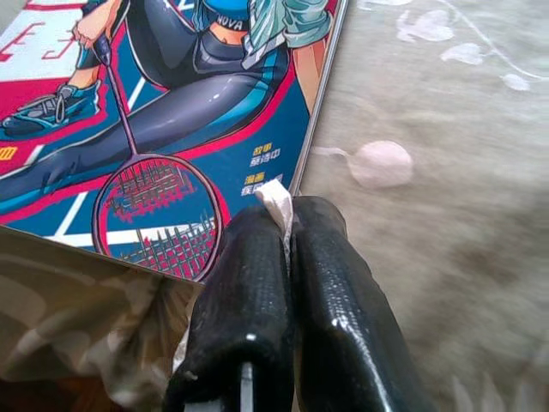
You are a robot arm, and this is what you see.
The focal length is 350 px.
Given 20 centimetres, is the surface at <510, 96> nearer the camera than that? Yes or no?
Yes.
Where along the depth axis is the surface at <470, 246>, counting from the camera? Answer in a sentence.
The picture puts the surface at <470, 246> at a depth of 11.1 centimetres.
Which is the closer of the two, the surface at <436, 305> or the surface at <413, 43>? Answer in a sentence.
Of the surface at <436, 305> and the surface at <413, 43>, the shallower in depth is the surface at <436, 305>.
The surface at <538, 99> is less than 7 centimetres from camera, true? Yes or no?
No.
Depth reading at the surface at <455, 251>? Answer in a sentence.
The estimated depth of the surface at <455, 251> from the camera is 11.1 centimetres.
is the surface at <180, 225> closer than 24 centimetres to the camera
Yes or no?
Yes.
